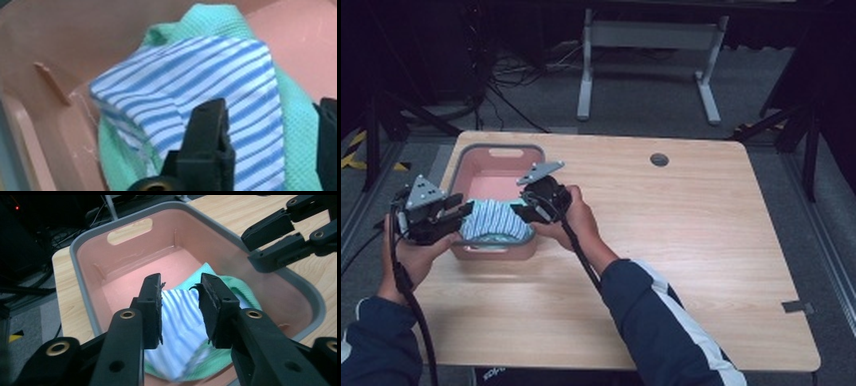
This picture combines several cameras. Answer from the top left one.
**Question:** Please compute the straight-line distance between the spot at pixel (x=102, y=65) and the mint-green knitted cloth @ (x=302, y=154). (Unit: inches)
**Answer:** 5.8 in

**Question:** Please compute the straight-line distance between the spot at pixel (x=143, y=60) and the spot at pixel (x=119, y=92). (Unit: inches)
**Answer:** 1.0 in

**Question:** Please compute the straight-line distance between the spot at pixel (x=276, y=14) and the spot at pixel (x=82, y=10). (Unit: inches)
**Answer:** 5.8 in

**Question:** Please compute the straight-line distance between the spot at pixel (x=261, y=121) and the spot at pixel (x=21, y=7). (Unit: inches)
**Answer:** 5.5 in

**Question:** depth of the mint-green knitted cloth @ (x=302, y=154)
(Unit: inches)
**Answer:** 7.1 in

**Question:** What distance separates the spot at pixel (x=102, y=65) from the camera (inches)?
**Answer:** 10.3 in

